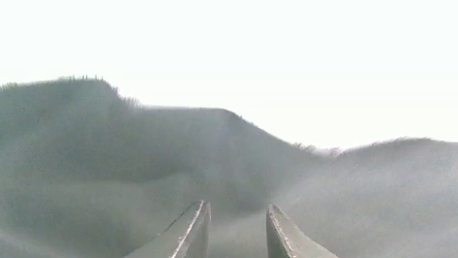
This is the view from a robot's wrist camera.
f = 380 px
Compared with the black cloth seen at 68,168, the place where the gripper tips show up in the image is lower.
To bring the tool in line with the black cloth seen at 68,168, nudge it left.
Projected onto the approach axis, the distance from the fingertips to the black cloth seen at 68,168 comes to 0.022 m.
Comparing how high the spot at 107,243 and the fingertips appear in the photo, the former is lower.
